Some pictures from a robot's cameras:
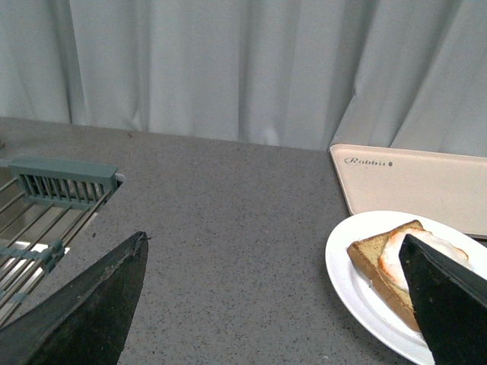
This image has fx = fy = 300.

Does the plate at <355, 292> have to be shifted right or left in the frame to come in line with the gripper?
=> Left
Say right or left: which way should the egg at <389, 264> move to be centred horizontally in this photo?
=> Left
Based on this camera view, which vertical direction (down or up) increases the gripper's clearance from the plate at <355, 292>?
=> Up
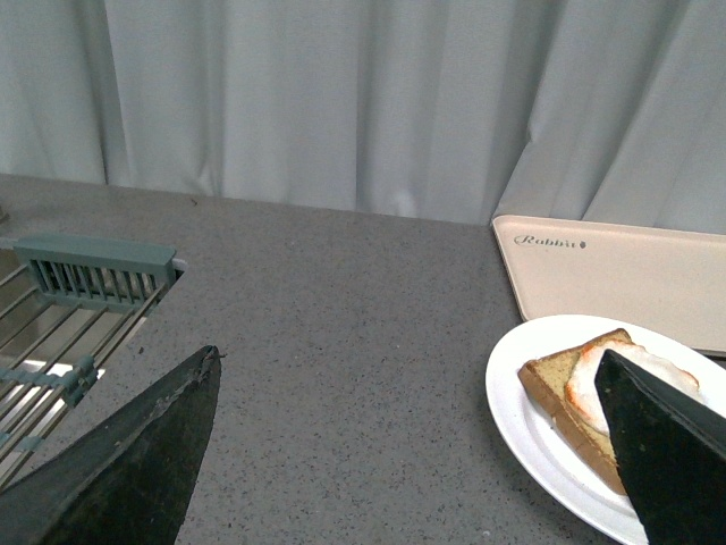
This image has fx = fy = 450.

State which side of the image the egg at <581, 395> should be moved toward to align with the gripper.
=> Left
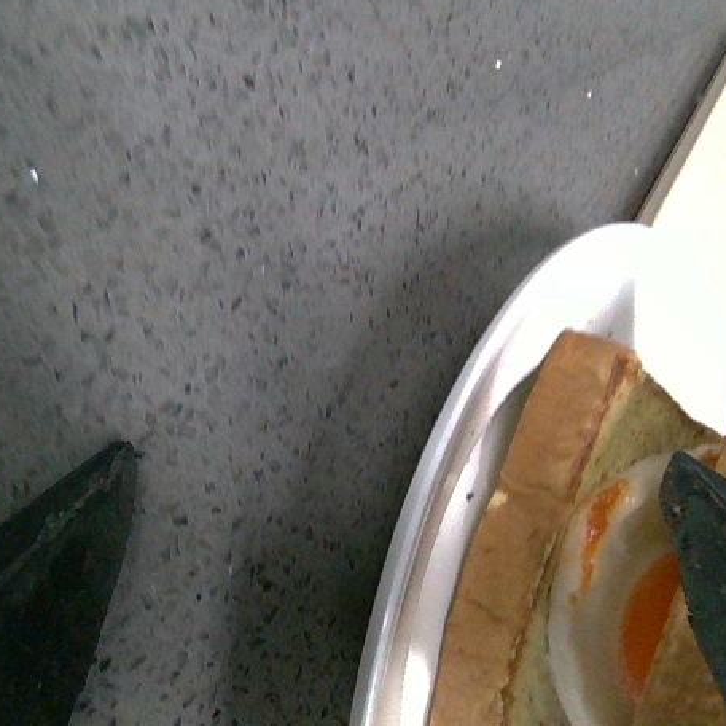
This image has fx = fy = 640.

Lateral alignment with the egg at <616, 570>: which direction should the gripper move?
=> Right
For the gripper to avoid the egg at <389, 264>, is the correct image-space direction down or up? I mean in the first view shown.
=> Up
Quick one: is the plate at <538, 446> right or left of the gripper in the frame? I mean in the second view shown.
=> Right
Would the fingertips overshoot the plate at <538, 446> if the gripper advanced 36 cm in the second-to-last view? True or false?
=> True
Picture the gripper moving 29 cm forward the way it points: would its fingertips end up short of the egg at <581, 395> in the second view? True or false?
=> False
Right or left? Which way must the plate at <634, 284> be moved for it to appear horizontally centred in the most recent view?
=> Left
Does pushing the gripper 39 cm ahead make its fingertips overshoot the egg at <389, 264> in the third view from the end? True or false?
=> True
